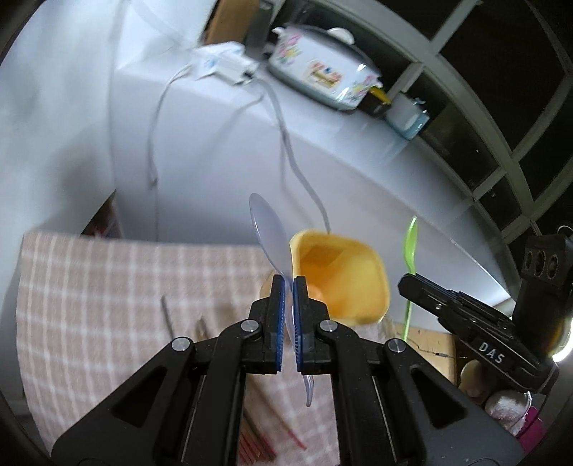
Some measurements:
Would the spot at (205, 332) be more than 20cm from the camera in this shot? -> Yep.
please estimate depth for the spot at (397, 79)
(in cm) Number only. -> 75.7
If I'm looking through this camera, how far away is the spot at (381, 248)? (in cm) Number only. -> 42.2
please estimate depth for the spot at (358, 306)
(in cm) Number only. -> 27.8
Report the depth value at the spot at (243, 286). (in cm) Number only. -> 32.9
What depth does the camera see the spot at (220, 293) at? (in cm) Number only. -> 30.6
